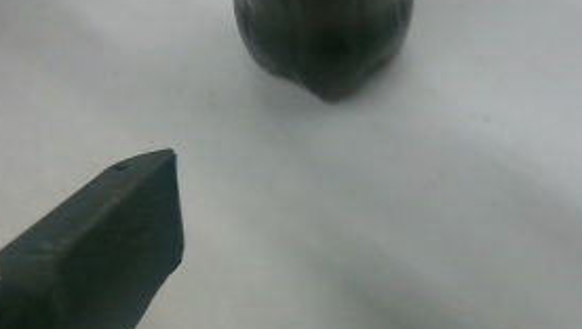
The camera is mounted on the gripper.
Q: Looking at this photo, what's the depth of the spot at column 292, row 87? Answer in a sentence.
A: The distance from the camera to the spot at column 292, row 87 is 0.172 m.
Q: how far away is the spot at column 55, row 104 from the camera in this shot
Answer in a sentence.
A: The photo places the spot at column 55, row 104 at a depth of 0.181 m.
Q: how far away is the spot at column 258, row 304 from the camera in this shot
Answer in a sentence.
A: The z-distance from the camera to the spot at column 258, row 304 is 0.140 m.
Q: Say the depth of the spot at column 549, row 275. Answer in a sentence.
A: From the viewpoint of this photo, the spot at column 549, row 275 is 0.131 m away.
Q: Give me the range from the camera to the spot at column 570, row 85. Answer in a sentence.
A: Measured from the camera, the spot at column 570, row 85 is 0.157 m away.
